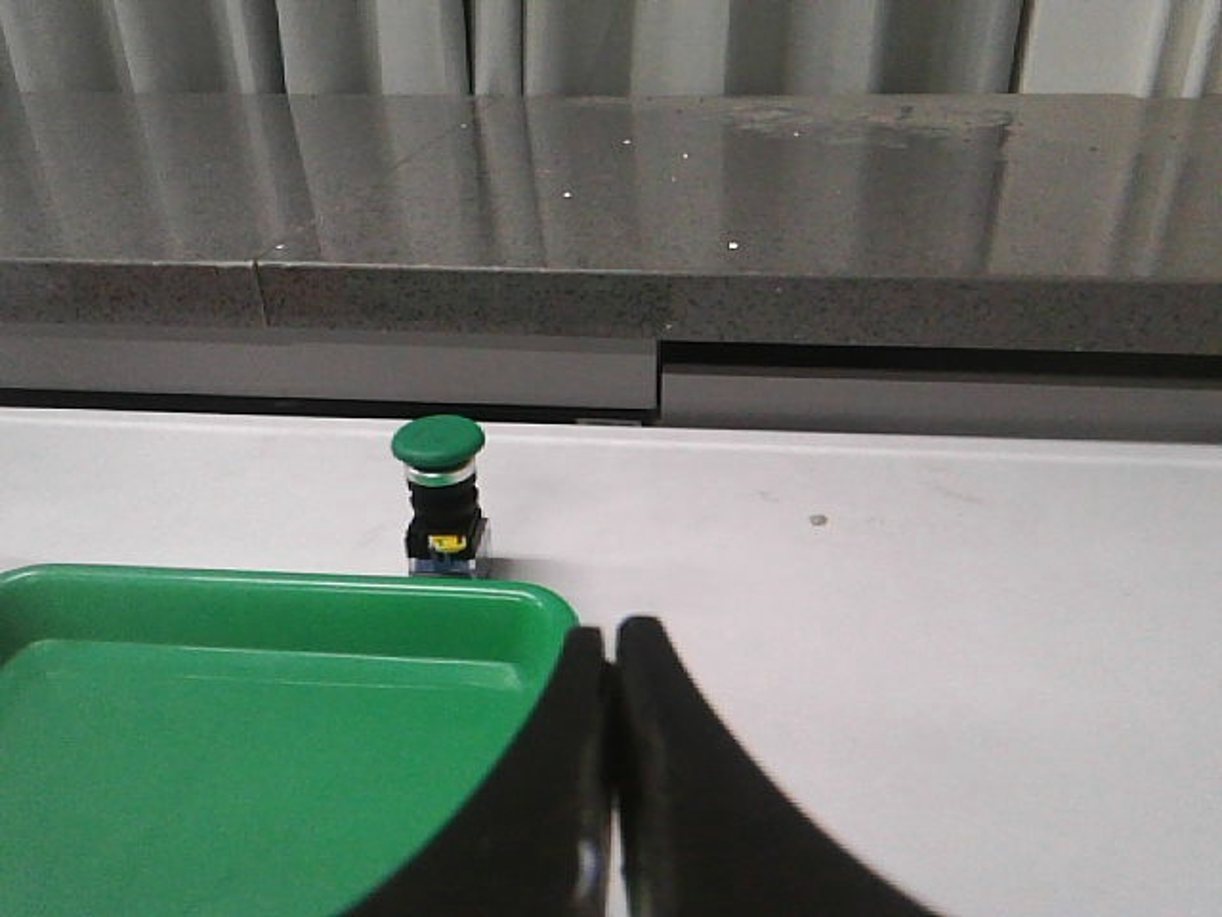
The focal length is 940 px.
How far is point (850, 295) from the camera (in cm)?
49.3
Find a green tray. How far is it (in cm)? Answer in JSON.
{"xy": [231, 744], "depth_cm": 34.1}
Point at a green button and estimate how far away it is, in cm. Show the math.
Location: (443, 440)
Edge pixels: (392, 443), (484, 443)
Apparent size = 484 - 392 = 92 px
Physical size ≈ 3.7 cm
Distance = focal length · physical size / apparent size = 940 · 3.7 / 92 = 37.8 cm
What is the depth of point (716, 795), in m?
0.075
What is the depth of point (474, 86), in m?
1.180
